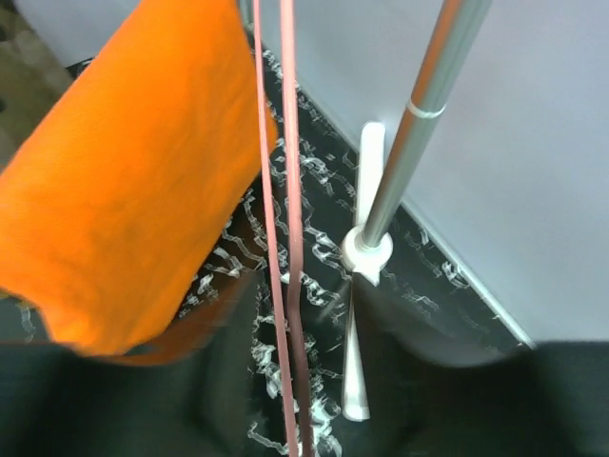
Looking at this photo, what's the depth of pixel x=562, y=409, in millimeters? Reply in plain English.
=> The depth of pixel x=562, y=409 is 31 mm.
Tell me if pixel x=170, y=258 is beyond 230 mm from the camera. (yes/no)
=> Yes
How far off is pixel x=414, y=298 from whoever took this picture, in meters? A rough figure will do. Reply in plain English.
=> In camera coordinates, pixel x=414, y=298 has a depth of 0.45 m.
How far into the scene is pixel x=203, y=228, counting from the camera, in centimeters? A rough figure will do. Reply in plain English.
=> The distance from the camera to pixel x=203, y=228 is 38 cm.
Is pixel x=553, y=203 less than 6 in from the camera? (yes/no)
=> No
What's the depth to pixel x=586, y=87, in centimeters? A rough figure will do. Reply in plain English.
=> From the viewpoint of this photo, pixel x=586, y=87 is 27 cm away.
